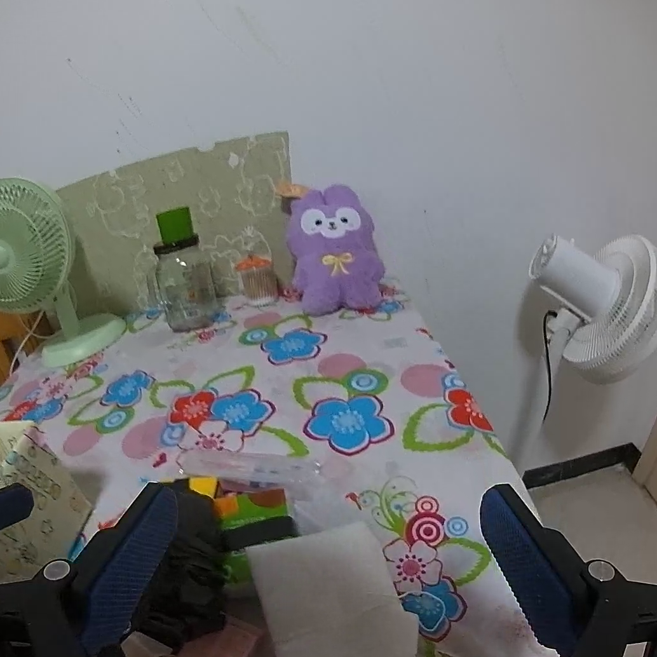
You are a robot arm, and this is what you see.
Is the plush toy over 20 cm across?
no
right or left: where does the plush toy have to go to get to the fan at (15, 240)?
left
